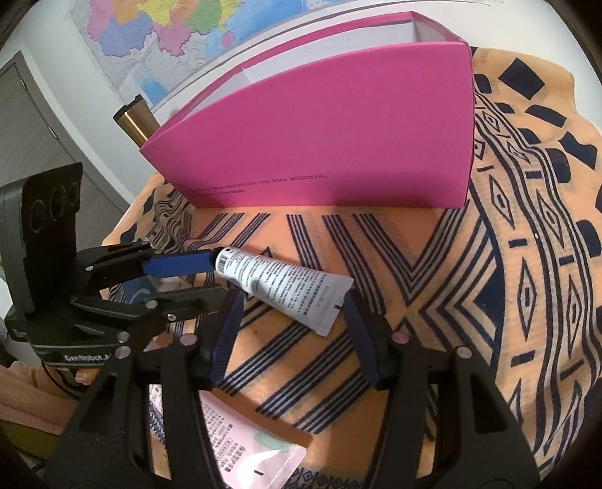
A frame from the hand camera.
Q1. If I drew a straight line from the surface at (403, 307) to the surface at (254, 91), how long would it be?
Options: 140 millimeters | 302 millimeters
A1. 140 millimeters

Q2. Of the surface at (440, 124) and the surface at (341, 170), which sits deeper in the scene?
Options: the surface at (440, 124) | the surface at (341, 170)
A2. the surface at (341, 170)

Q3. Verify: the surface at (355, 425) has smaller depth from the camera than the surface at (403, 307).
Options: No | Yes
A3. Yes

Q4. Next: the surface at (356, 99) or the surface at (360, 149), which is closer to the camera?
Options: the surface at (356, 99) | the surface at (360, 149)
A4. the surface at (356, 99)

